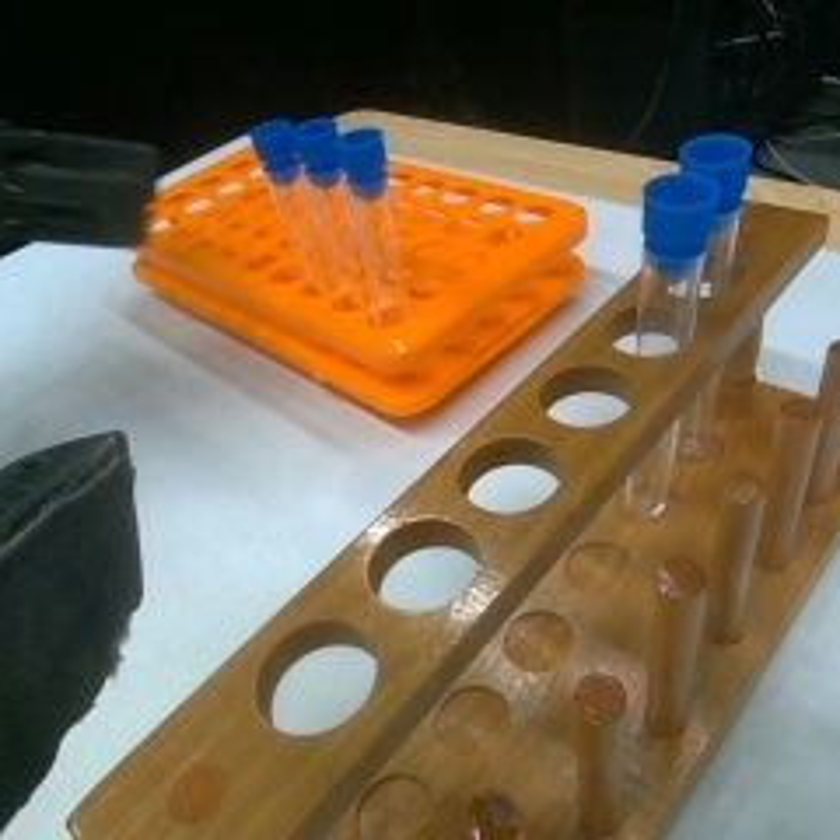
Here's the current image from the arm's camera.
Tapping the test tube at (362, 145) on its left side as the camera sees it: will that move the test tube at (362, 145) away from the blue cap at (680, 197)?
Answer:
no
Flicking between left and right images of a stereo camera here, which would appear to jump less: the blue-capped tube at (313, 134) or the blue cap at (680, 197)?
Answer:
the blue-capped tube
Panning which way, left or right, would carry the blue cap at (680, 197) out of view before it ever reaches the centre?
Answer:
left
